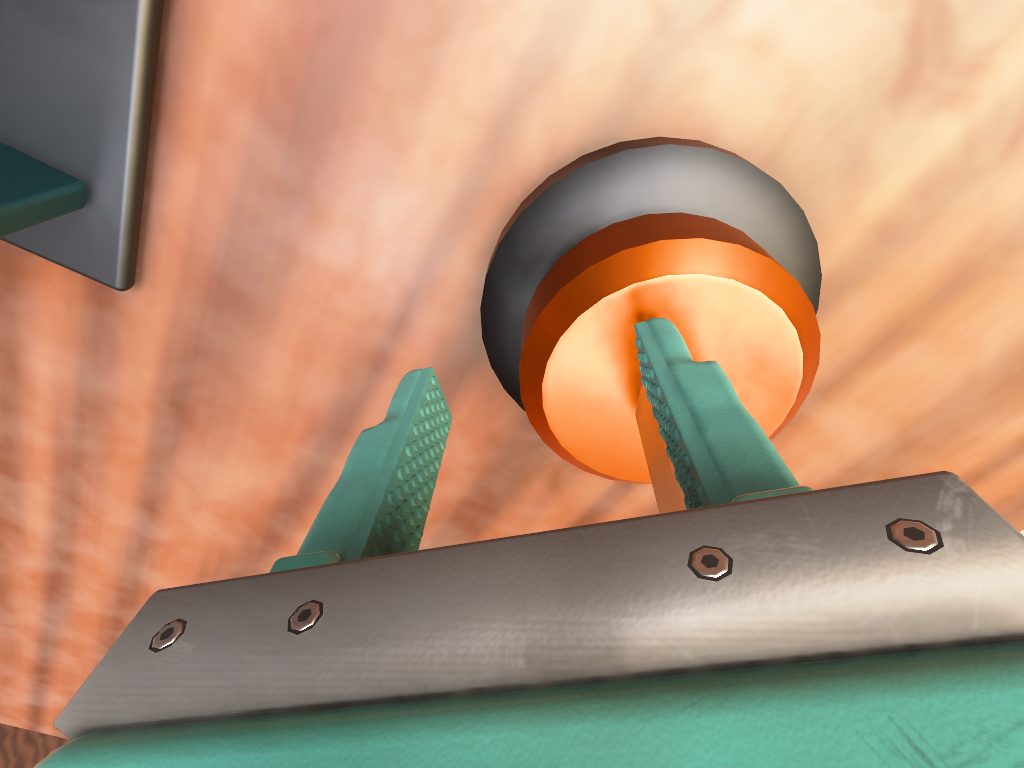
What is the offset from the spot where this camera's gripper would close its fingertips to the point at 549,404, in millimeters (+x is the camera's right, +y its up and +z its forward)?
(5, -10, 19)

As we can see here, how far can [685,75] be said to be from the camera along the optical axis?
17.0cm

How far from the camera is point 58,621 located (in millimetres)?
402

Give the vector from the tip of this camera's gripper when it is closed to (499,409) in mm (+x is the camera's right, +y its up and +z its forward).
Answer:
(-14, -16, 103)

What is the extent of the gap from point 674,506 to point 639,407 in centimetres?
4.7

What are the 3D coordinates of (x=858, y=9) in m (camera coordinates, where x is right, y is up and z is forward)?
(0.110, 0.118, 0.157)

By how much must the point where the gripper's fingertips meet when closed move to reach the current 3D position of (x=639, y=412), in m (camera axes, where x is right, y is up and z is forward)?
(0.034, -0.013, 0.009)

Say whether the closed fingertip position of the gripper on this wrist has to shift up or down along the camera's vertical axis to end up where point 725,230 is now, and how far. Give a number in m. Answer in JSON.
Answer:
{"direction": "up", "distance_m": 0.044}

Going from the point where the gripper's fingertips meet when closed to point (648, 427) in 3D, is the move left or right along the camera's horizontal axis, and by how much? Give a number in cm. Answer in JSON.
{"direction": "right", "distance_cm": 3.3}

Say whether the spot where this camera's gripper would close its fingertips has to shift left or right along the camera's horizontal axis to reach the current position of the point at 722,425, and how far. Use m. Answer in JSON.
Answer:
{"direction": "right", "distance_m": 0.032}

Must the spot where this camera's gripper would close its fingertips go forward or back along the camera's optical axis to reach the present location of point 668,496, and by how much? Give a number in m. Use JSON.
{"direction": "back", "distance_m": 0.027}

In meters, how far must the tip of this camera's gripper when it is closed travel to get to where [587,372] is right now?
0.020

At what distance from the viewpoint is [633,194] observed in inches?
6.72

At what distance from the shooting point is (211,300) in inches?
9.00

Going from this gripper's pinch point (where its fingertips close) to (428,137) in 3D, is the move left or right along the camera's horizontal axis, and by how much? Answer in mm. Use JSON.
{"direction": "left", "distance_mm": 39}

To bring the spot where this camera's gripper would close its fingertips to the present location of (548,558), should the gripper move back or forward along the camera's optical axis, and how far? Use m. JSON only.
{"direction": "back", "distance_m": 0.090}

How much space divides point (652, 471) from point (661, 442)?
0.45 inches

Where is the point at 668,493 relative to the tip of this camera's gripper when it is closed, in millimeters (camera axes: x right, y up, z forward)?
(32, -31, -26)

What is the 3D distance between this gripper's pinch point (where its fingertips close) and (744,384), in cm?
6.9
